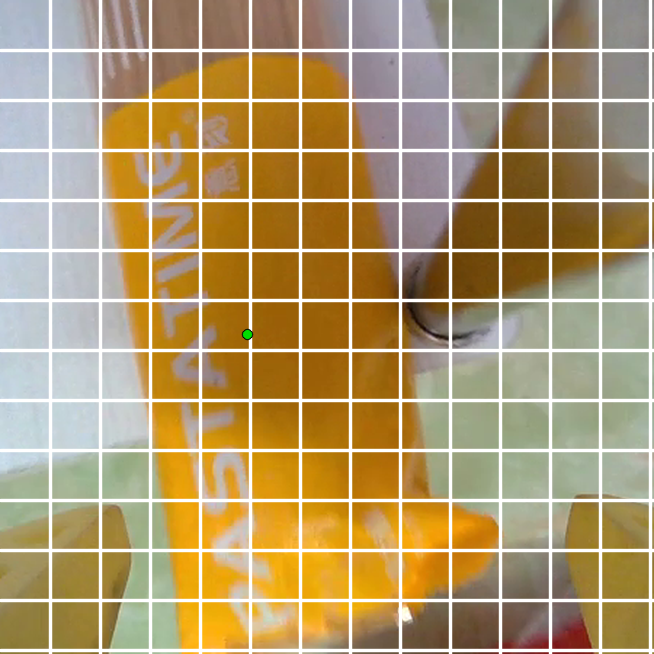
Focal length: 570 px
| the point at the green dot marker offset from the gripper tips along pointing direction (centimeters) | 5 |
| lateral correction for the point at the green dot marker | left |
